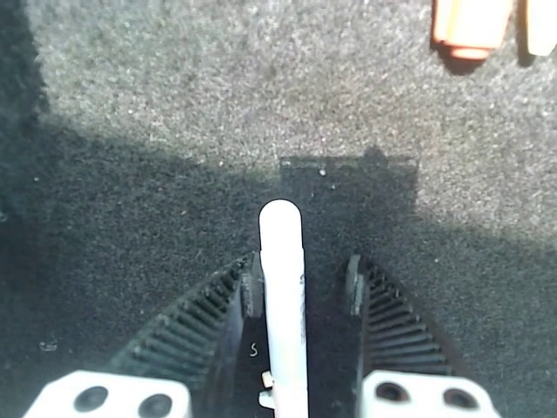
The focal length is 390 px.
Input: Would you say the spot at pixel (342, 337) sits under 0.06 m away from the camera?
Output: No.
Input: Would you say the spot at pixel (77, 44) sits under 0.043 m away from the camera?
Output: No.
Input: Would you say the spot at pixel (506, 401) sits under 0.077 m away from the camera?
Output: No.
